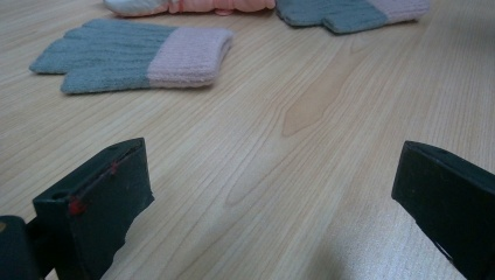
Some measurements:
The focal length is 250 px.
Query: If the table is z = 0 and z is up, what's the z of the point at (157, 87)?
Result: Its height is 0.0 cm.
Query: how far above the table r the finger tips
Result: I'd estimate 3.0 cm.
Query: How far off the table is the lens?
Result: It's 11.9 cm up.
